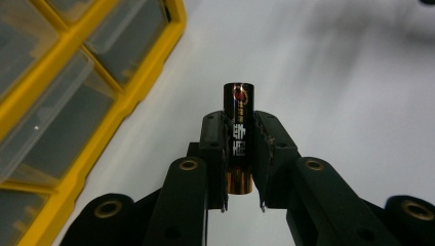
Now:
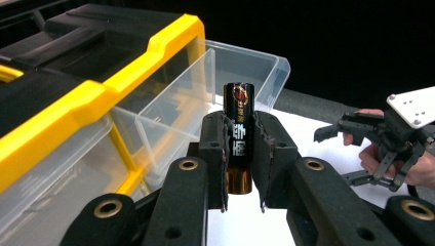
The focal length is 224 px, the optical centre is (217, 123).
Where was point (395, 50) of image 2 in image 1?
out of view
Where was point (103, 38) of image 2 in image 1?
out of view
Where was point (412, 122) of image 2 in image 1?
out of view
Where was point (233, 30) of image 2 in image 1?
out of view
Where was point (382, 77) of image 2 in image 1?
out of view
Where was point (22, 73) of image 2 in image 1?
out of view
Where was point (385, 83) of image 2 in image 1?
out of view
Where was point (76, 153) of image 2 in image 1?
out of view
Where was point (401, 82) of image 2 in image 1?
out of view
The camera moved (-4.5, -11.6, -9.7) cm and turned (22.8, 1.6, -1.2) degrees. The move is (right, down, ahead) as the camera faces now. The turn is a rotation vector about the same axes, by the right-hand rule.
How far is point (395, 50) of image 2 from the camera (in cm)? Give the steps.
Same point in image 1: out of view, so can't triangulate
Depth ≈ 107.0 cm
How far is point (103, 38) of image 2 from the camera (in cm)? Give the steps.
Same point in image 1: out of view, so can't triangulate
Depth ≈ 20.3 cm
